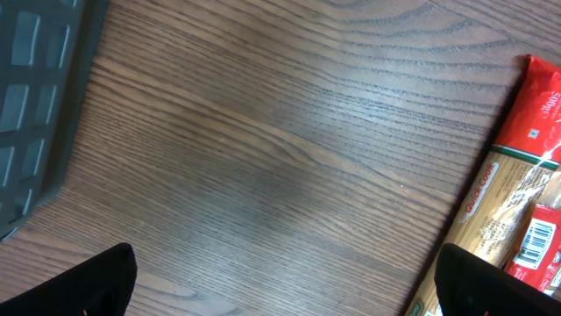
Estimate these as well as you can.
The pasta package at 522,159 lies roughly 20 centimeters from the fingertips.
